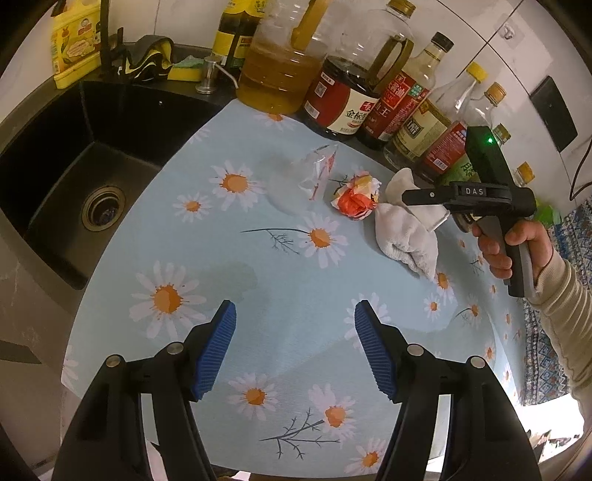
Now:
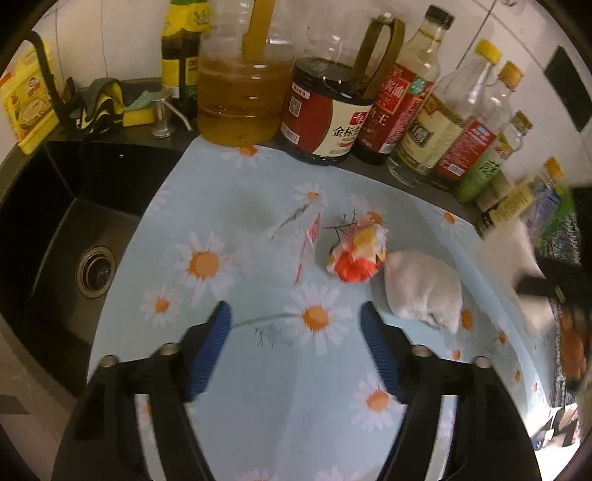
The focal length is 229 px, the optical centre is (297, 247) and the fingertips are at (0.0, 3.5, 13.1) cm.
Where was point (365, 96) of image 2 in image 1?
[375, 91]
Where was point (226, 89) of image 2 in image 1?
[270, 65]
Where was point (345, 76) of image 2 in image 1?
[362, 75]
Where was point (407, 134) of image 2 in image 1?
[402, 127]
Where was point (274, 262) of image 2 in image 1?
[291, 191]
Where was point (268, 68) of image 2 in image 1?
[306, 57]
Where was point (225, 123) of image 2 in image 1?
[261, 92]
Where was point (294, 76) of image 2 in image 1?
[324, 67]
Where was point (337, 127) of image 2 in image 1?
[350, 110]
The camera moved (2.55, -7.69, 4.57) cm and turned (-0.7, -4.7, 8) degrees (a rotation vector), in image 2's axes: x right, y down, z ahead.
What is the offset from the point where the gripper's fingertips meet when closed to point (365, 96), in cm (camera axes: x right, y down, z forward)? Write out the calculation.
Same point in image 1: (375, 91)
Lens distortion: too large to triangulate
Estimated depth ≈ 19.0 cm
Right of the camera ≈ 7.0 cm
Down from the camera ≈ -15.4 cm
From the fingertips = (right, down, depth) - fingertips = (7.0, -15.4, 19.0) - (0.0, 3.5, 13.1) = (7.0, -18.9, 5.9) cm
Between the fingers? no
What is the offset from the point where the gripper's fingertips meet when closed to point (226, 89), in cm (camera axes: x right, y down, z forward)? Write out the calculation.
Same point in image 1: (270, 65)
Lens distortion: large, but it mostly cancels out here
Without the rotation = (270, 65) rotated by (0.7, 4.7, -8) degrees = (264, 67)
Parallax in x = 264 - 226 = 38 px
Pixels from centre = 264 - 297 = -33 px
Depth = (focal length · move right - pixels from centre · move ahead) / parallax = (229 · 2.55 - (-33) · 4.57) / 38 = (583.95 - (-150.81)) / 38 = 734.76 / 38 = 19.3 cm
Right of the camera ≈ -7.6 cm
Down from the camera ≈ -16.9 cm
From the fingertips = (right, down, depth) - fingertips = (-7.6, -16.9, 19.3) - (0.0, 3.5, 13.1) = (-7.6, -20.4, 6.2) cm
Between the fingers? no
